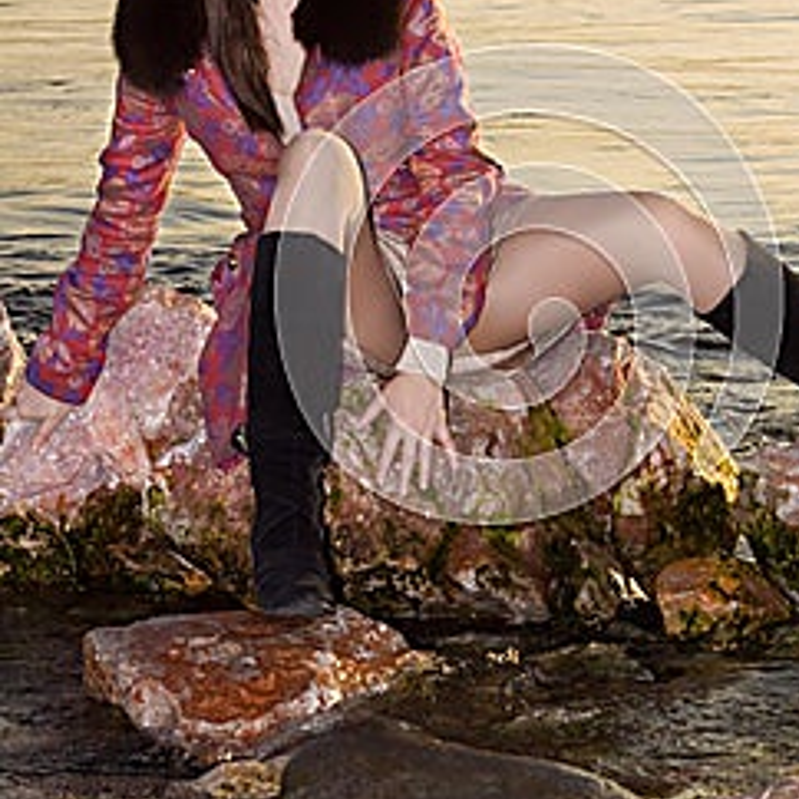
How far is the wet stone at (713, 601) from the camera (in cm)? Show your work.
Opposite edges: (654, 605), (791, 605)
True span ≈ 33.4 cm
Span in the image = 791 − 654 = 137 px
Focal length ≈ 2610 px
Depth = focal length × true span / span in the image = 2610 × 33.4 / 137 = 636.3 cm
